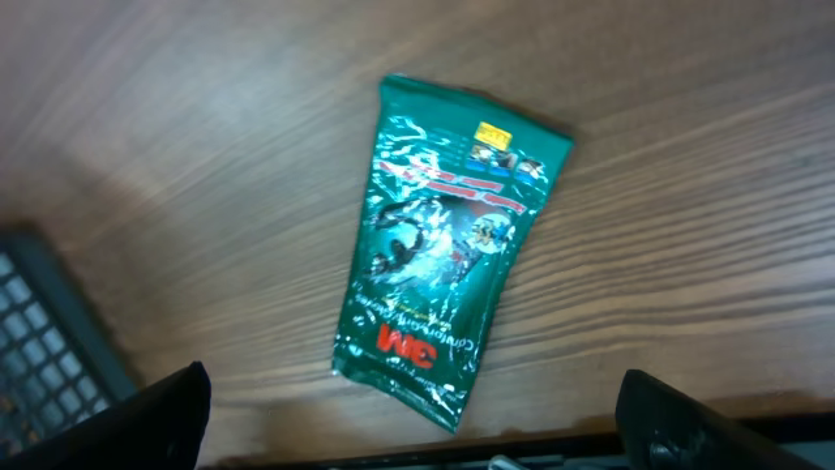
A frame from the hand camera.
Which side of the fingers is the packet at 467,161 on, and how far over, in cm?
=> right 3.7 centimeters
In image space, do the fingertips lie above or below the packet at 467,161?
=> below
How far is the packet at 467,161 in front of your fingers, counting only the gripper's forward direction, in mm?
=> 220 millimeters
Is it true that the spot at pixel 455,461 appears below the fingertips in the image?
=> yes
